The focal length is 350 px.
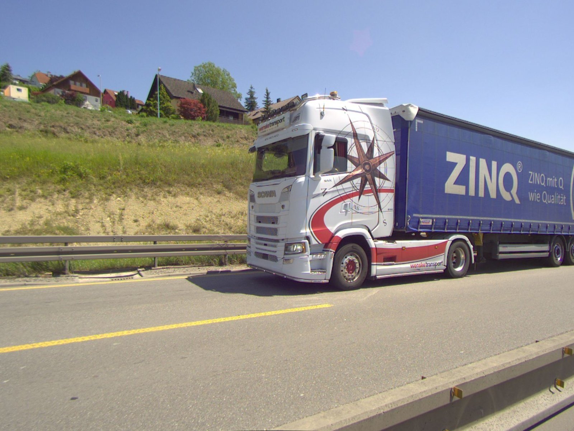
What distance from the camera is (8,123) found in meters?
27.2

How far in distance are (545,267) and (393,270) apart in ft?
21.8

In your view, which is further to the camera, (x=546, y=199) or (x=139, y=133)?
(x=139, y=133)

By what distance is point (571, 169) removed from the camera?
13.2 meters

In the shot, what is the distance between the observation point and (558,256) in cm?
1279

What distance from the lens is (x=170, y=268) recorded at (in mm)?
8852

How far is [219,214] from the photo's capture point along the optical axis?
15266mm

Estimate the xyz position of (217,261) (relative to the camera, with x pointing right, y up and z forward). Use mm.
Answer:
(-2006, -1263, 10125)

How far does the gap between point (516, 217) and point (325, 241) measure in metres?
7.44

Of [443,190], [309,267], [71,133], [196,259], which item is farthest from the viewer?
[71,133]

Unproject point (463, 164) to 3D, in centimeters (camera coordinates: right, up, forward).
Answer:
(465, 128, 944)

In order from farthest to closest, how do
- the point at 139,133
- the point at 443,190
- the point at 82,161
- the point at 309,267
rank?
the point at 139,133
the point at 82,161
the point at 443,190
the point at 309,267

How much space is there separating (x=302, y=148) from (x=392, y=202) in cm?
274

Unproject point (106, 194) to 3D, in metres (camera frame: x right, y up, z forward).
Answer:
(-7.11, 0.79, 13.74)

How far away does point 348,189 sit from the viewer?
7402mm

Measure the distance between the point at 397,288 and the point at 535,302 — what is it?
7.82 ft

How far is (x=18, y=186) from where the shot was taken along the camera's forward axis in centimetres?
1235

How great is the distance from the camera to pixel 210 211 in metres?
15.2

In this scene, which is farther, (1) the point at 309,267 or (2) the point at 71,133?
(2) the point at 71,133

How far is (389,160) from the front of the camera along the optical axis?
317 inches

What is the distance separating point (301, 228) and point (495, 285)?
461 centimetres

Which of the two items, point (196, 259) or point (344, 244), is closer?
point (344, 244)

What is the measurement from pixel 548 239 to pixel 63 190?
17677mm
